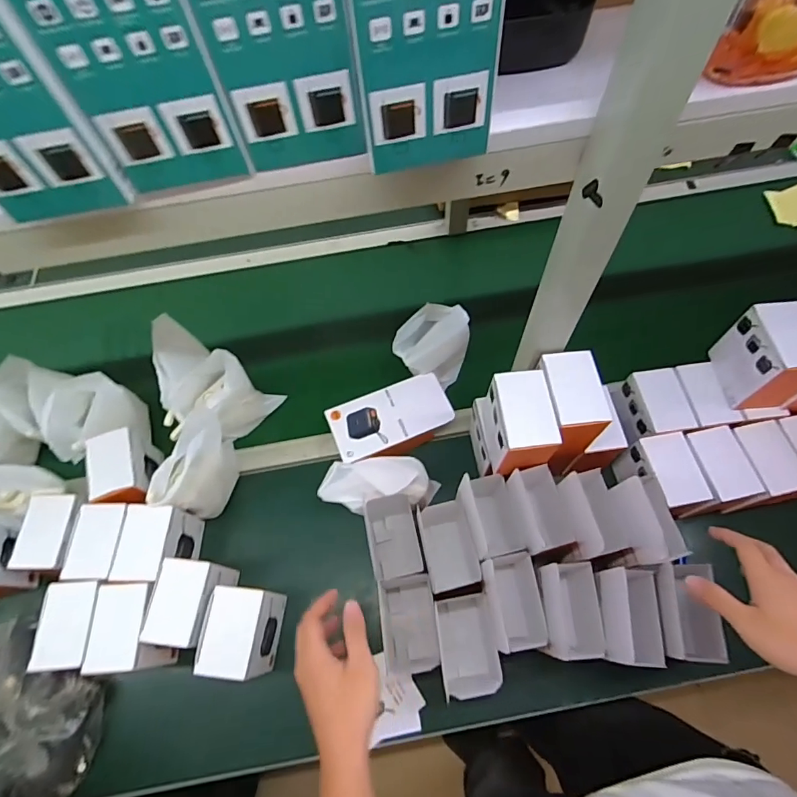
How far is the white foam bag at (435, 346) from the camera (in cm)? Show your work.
Endpoints: (443, 305), (443, 390)
Actual span ≈ 14.1 cm
Span in pixels = 390 - 305 = 85 px
Focal length ≈ 460 px
Distance = focal length · actual span / span in pixels = 460 · 14.1 / 85 = 76.3 cm
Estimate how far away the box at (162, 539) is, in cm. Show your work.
Endpoints: (118, 544), (201, 544)
Actual span ≈ 12.0 cm
Span in pixels = 201 - 118 = 83 px
Distance = focal length · actual span / span in pixels = 460 · 12.0 / 83 = 66.5 cm
